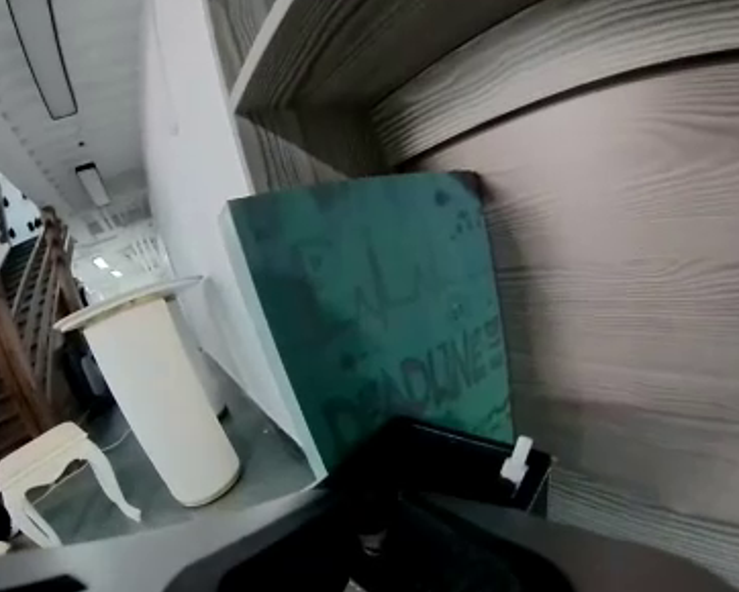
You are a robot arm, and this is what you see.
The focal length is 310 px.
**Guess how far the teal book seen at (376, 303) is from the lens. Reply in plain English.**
The camera sees the teal book seen at (376, 303) at a depth of 6.3 in.

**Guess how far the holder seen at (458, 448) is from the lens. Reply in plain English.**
The camera sees the holder seen at (458, 448) at a depth of 5.3 in.

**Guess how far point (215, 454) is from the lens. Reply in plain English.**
The camera sees point (215, 454) at a depth of 38.9 in.

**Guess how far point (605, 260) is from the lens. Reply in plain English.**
The camera sees point (605, 260) at a depth of 6.2 in.

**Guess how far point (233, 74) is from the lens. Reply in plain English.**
The camera sees point (233, 74) at a depth of 7.2 in.

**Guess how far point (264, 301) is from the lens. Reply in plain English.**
The camera sees point (264, 301) at a depth of 5.1 in.

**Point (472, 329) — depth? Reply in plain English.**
In camera coordinates, point (472, 329) has a depth of 8.0 in.

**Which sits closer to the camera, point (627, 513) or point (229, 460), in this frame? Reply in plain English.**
Of point (627, 513) and point (229, 460), the one in front from the camera's view is point (627, 513).

